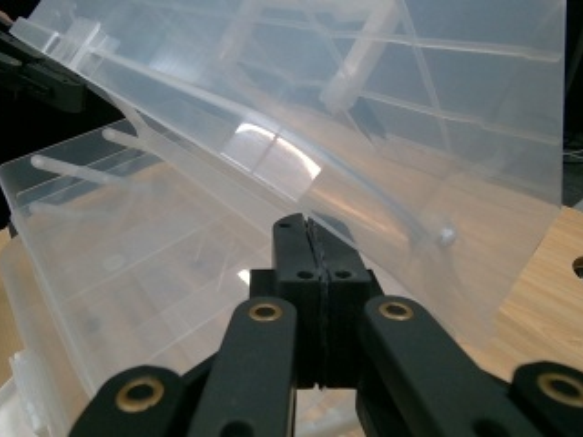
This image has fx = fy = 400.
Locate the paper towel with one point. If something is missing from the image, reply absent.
absent

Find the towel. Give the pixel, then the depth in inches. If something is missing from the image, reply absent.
absent

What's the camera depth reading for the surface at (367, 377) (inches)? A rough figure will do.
3 inches

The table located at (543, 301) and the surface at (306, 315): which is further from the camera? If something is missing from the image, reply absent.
the table located at (543, 301)

